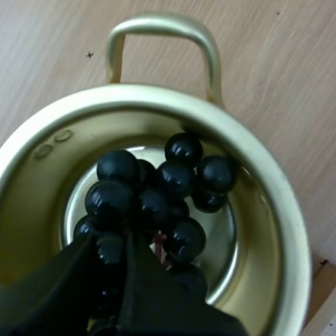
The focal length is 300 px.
1. Estimate depth: the pot at (x=14, y=209). [meters] Number only.
0.162
2. Give me the range from the camera to the spot at pixel (x=209, y=214). [meters] Number only.
0.194
3. The spot at pixel (x=271, y=303) and the spot at pixel (x=52, y=209): how much farther off is the second one? [meters] Number only.
0.061
